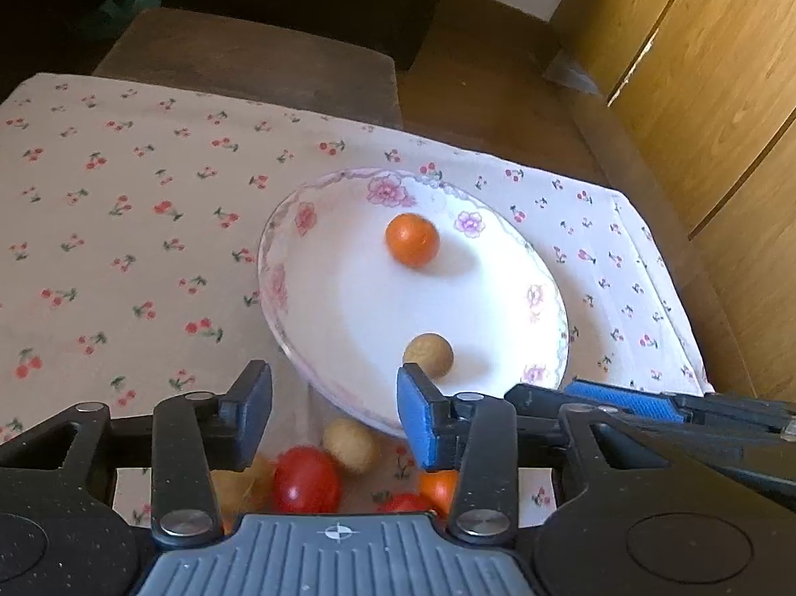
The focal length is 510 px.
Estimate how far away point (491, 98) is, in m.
1.046
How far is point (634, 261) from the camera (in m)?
0.391
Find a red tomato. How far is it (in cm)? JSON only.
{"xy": [307, 480], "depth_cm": 19.3}
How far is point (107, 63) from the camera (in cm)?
37.7
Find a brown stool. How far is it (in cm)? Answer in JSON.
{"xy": [259, 66], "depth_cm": 42.7}
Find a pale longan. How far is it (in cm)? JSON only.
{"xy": [351, 446], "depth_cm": 21.1}
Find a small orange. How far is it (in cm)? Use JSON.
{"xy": [412, 239], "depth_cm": 29.5}
